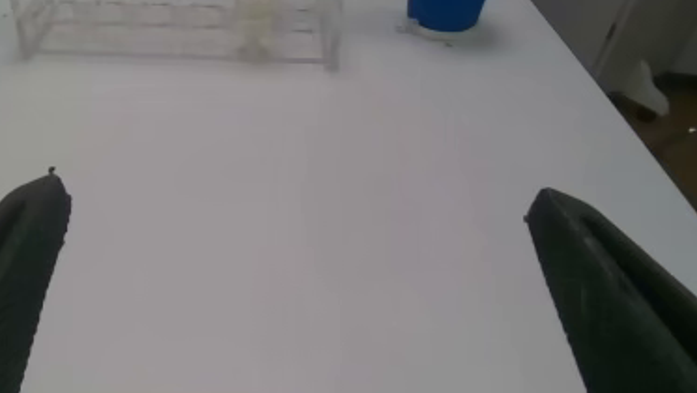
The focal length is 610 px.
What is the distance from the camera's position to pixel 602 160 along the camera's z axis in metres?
0.42

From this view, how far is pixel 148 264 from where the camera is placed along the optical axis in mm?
291

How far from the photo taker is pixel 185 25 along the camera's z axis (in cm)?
45.5

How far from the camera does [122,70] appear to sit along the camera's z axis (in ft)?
1.41

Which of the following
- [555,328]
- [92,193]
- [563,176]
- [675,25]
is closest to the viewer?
[555,328]

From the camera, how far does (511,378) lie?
27.2cm

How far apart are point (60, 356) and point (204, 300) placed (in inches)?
2.73

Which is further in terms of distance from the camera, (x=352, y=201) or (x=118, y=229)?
(x=352, y=201)

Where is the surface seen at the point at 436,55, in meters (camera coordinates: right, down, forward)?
(0.066, -0.111, 0.503)

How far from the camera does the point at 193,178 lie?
348 mm

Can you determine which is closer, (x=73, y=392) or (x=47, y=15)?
(x=73, y=392)

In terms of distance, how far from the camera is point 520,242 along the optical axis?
1.128 feet

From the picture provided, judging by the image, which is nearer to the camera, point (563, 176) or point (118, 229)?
point (118, 229)

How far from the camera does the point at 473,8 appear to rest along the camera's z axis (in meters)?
0.51

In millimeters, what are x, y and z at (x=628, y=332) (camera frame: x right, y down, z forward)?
(40, 20, 95)

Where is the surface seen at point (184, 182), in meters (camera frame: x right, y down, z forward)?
(-0.096, -0.008, 0.344)

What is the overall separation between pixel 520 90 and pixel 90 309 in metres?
0.34

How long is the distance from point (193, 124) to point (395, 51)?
0.617ft

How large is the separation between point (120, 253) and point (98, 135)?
109 mm

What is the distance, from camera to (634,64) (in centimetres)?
179.8

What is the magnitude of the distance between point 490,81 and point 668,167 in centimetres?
133.7

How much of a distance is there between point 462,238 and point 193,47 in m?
0.26

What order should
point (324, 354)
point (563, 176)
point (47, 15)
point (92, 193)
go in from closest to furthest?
point (324, 354), point (92, 193), point (563, 176), point (47, 15)
